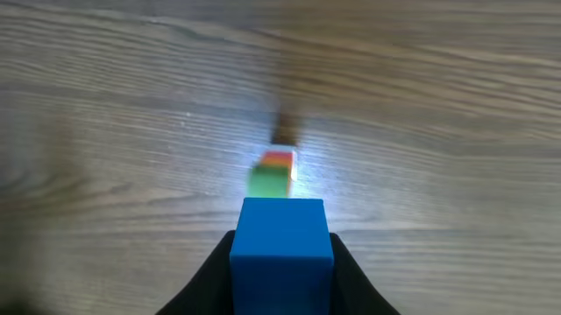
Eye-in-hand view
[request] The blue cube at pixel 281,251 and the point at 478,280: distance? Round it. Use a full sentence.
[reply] Going straight from the blue cube at pixel 281,251 to the point at 478,280 covers 31 cm.
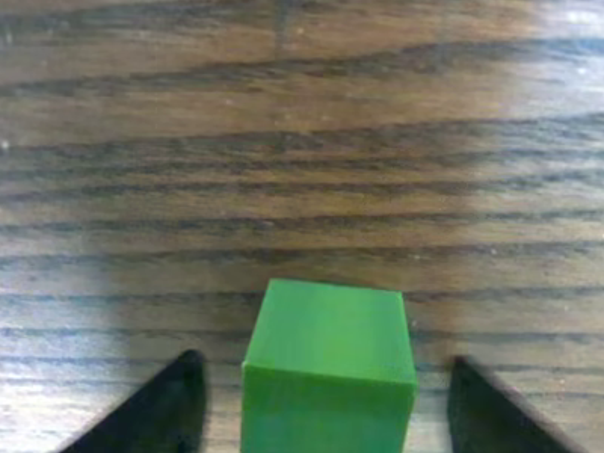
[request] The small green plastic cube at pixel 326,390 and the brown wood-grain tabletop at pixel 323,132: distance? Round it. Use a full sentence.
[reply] Going straight from the small green plastic cube at pixel 326,390 to the brown wood-grain tabletop at pixel 323,132 covers 4 cm.
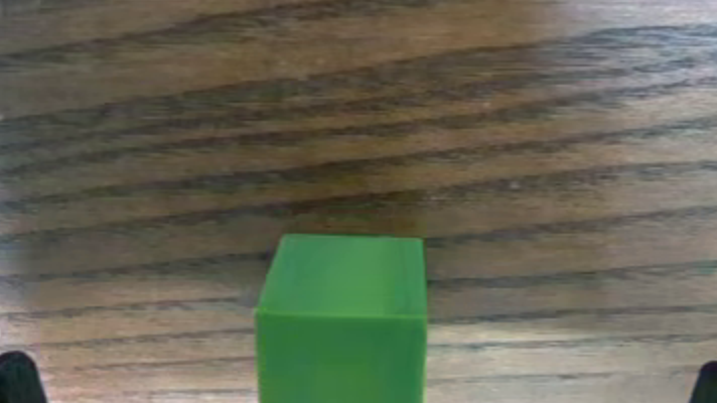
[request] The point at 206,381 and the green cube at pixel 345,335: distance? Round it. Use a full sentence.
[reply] Going straight from the point at 206,381 to the green cube at pixel 345,335 covers 5 cm.
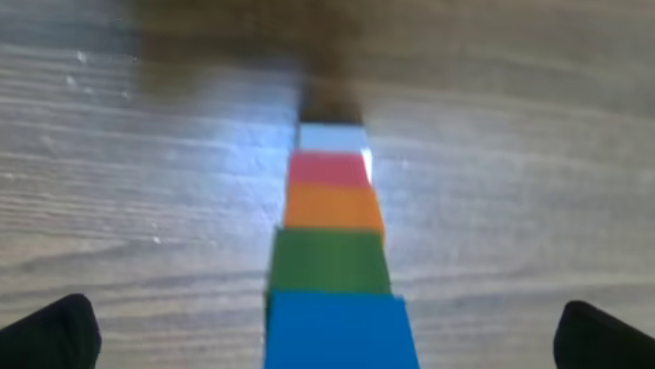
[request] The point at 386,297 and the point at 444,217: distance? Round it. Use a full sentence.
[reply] Going straight from the point at 386,297 to the point at 444,217 covers 11 cm.
